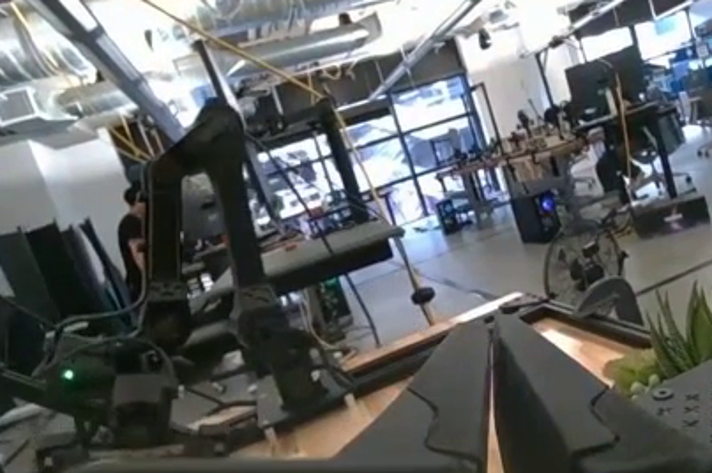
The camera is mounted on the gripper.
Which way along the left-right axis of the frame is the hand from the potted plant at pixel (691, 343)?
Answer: Left.
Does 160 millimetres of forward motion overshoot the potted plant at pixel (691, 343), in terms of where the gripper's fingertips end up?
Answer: No.
